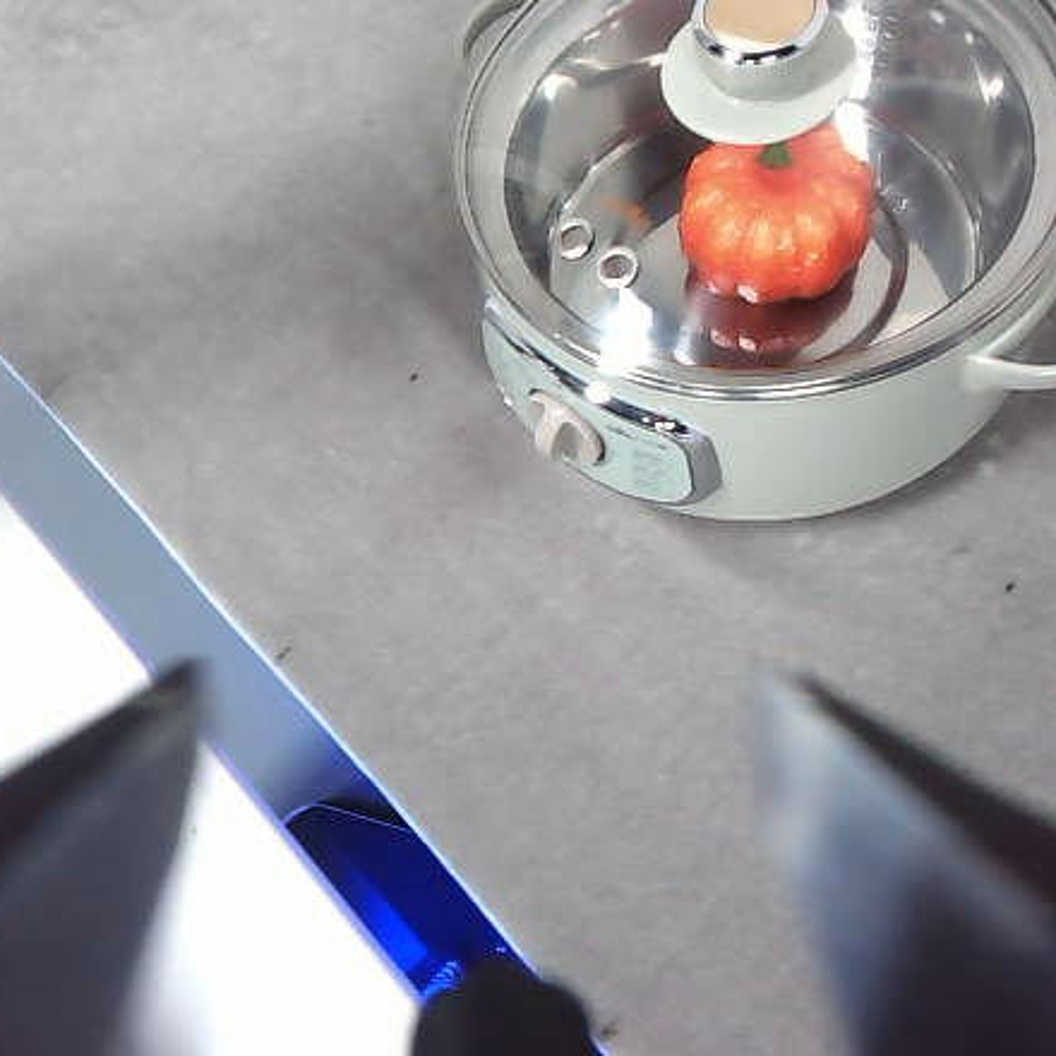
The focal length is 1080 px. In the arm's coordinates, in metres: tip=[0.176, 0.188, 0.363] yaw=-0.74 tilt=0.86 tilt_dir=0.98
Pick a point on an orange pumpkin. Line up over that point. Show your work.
Orange pumpkin: at (774, 212)
Where the gripper would land: (614, 935)
Error right in the image ≈ 0.084 m
Error up in the image ≈ 0.266 m
Image right, in the arm's axes = (cos(yaw), sin(yaw)) = (cos(-0.74), sin(-0.74)) = (0.738, -0.674)
Image up, in the arm's axes = (-sin(yaw), cos(yaw)) = (0.674, 0.738)
Move = error right × image right + error up × image up = 0.084 × (0.738, -0.674) + 0.266 × (0.674, 0.738) = (0.241, 0.140) m
Target = tip + move = (0.176, 0.188) + (0.241, 0.140) = (0.417, 0.328) m
Length of the move = √(0.241² + 0.140²) = 0.279 m
Lined up before moving (within 0.02 m)? 0.279 ≥ 0.02, so no
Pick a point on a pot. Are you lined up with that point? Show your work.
Pot: at (788, 421)
Where the gripper would land: (614, 935)
Error right in the image ≈ 0.076 m
Error up in the image ≈ 0.161 m
Image right, in the arm's axes = (cos(yaw), sin(yaw)) = (cos(-0.74), sin(-0.74)) = (0.738, -0.674)
Image up, in the arm's axes = (-sin(yaw), cos(yaw)) = (0.674, 0.738)
Move = error right × image right + error up × image up = 0.076 × (0.738, -0.674) + 0.161 × (0.674, 0.738) = (0.165, 0.068) m
Target = tip + move = (0.176, 0.188) + (0.165, 0.068) = (0.341, 0.256) m
Length of the move = √(0.165² + 0.068²) = 0.178 m
Lined up (within 0.02 m)? 0.178 ≥ 0.02, so no
